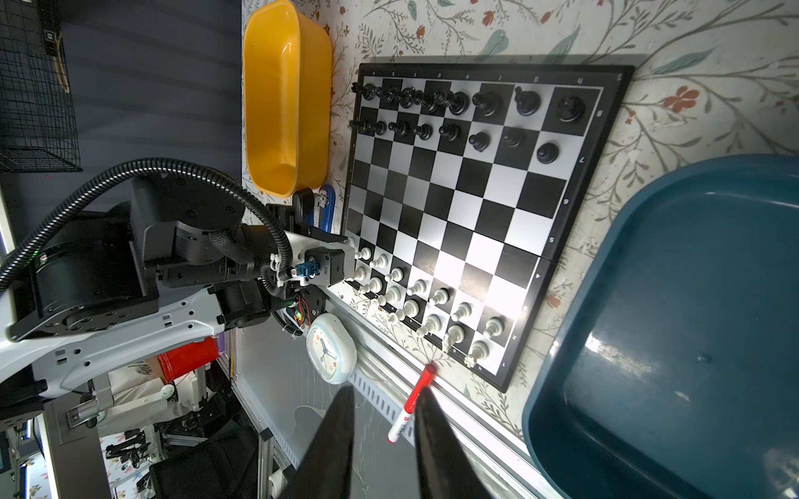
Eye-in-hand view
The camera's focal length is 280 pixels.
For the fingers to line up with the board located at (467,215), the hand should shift 8.7 cm right.
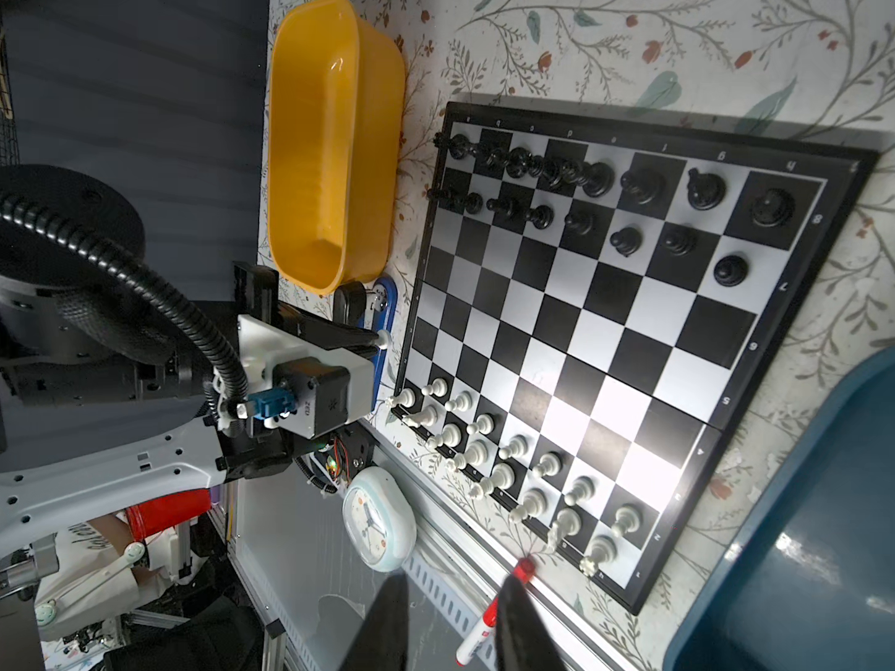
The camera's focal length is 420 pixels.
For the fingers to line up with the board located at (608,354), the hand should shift 10.7 cm right.
